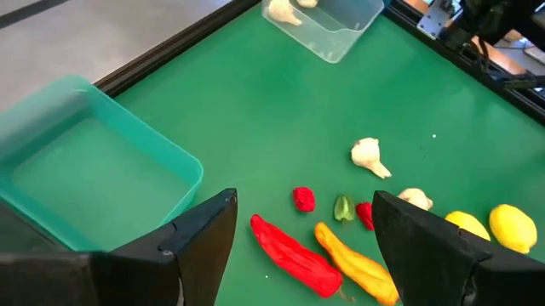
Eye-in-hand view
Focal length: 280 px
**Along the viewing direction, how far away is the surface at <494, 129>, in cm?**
54.8 cm or so.

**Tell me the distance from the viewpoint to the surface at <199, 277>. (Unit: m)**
That's 0.076 m.

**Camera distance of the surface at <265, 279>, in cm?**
Roughly 31.1 cm from the viewpoint.

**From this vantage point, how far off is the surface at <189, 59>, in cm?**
Somewhere near 42.5 cm.

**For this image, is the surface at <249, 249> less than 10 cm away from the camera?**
no

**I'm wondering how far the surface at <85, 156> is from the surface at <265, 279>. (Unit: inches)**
Straight line: 9.8 in.

